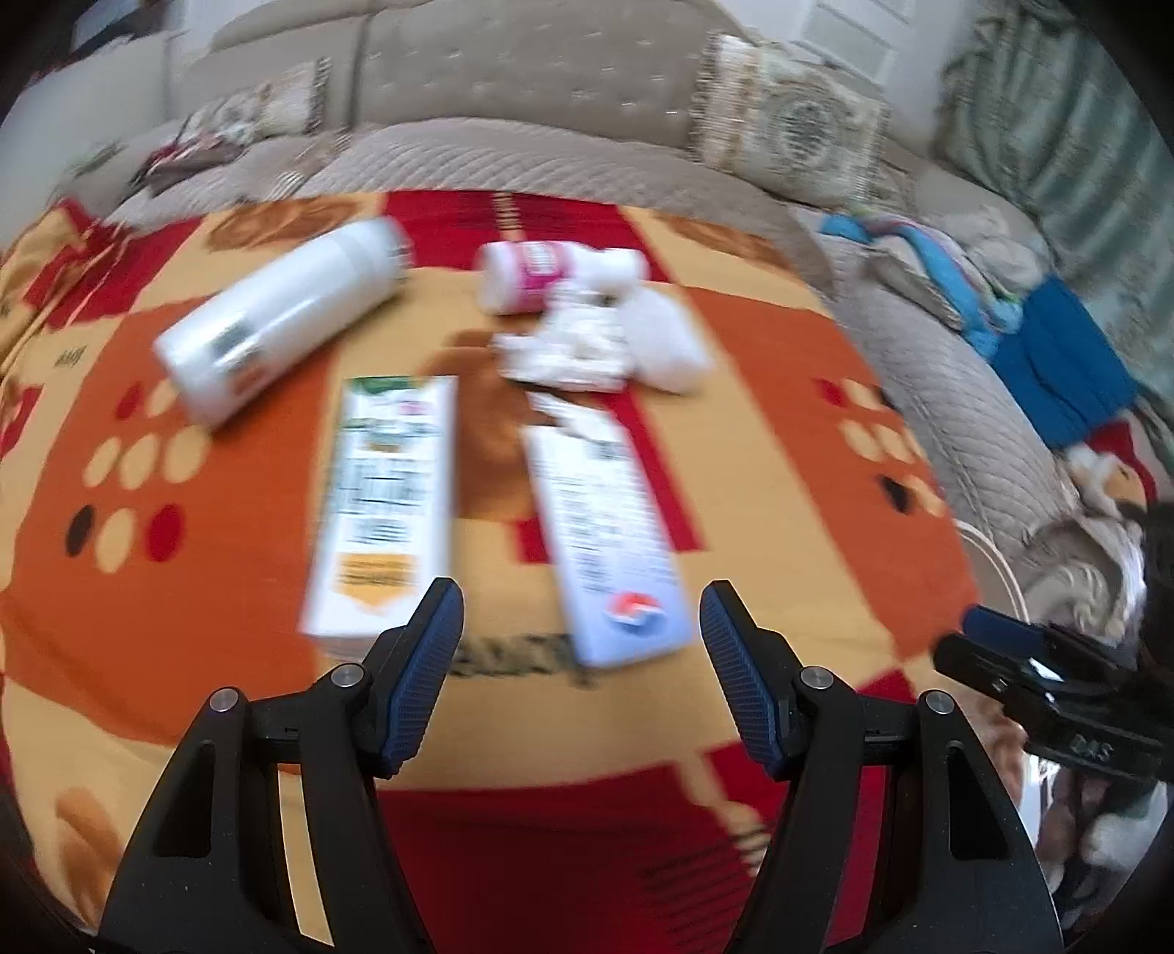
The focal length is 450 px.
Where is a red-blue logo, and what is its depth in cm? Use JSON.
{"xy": [636, 610], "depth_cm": 16.5}
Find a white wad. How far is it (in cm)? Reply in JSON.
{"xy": [672, 344], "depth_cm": 23.5}
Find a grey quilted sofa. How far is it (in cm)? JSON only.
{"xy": [513, 96], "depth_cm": 98.8}
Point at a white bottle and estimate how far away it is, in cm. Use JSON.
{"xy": [282, 318], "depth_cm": 19.0}
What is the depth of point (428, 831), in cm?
11.6
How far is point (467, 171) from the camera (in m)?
0.78
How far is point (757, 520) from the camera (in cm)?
22.4
